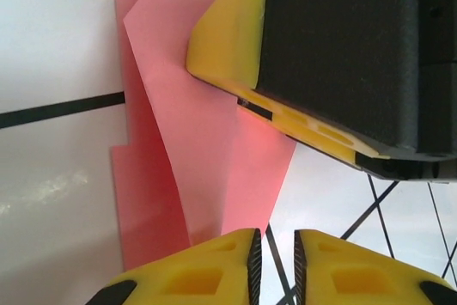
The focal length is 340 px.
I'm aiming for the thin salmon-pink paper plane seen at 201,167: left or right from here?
That's left.
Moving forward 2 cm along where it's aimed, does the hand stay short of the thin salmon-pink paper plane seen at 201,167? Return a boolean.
True
